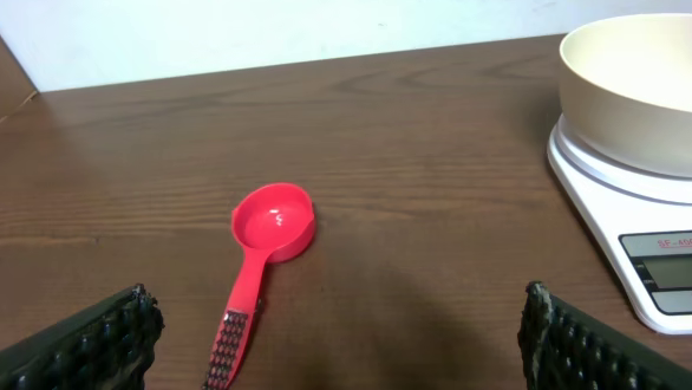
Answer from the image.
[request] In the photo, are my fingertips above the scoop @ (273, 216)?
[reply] no
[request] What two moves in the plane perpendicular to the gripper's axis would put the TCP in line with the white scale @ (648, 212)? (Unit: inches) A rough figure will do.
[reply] right: 8, down: 3
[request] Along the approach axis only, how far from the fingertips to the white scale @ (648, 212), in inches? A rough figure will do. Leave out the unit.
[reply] 6
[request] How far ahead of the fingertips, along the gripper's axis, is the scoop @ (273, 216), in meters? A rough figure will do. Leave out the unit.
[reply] 0.21
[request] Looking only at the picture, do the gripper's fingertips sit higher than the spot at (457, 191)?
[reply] no
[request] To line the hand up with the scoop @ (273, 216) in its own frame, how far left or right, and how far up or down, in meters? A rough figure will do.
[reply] left: 0.06, down: 0.10
